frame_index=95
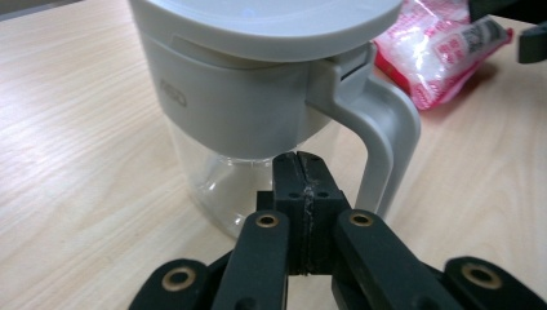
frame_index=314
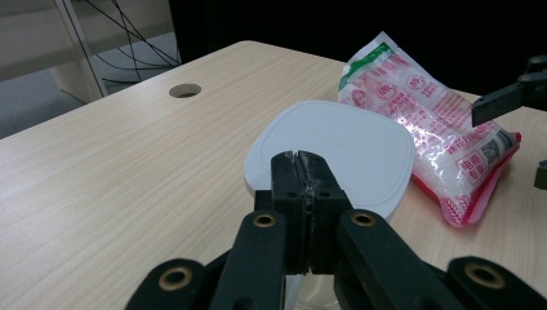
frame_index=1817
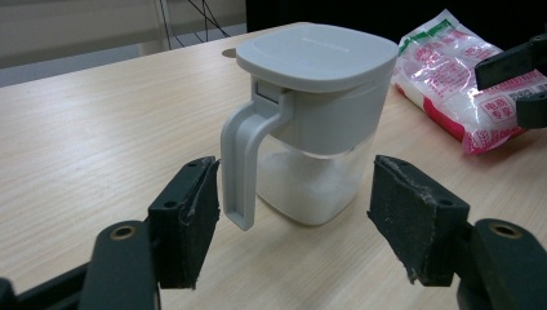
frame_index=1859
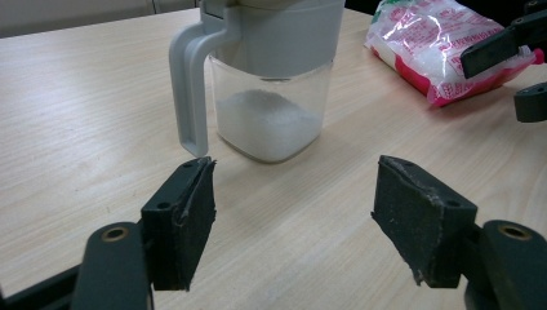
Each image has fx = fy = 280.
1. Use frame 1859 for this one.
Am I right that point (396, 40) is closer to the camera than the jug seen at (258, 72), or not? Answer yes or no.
no
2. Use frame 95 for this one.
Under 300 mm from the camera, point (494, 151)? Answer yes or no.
yes
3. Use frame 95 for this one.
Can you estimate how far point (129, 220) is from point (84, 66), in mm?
about 196 mm
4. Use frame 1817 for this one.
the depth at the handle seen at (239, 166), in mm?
about 147 mm
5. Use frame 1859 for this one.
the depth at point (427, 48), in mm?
about 282 mm
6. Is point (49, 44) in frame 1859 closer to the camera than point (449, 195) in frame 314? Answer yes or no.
no
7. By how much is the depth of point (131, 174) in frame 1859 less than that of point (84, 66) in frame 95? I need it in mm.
81 mm
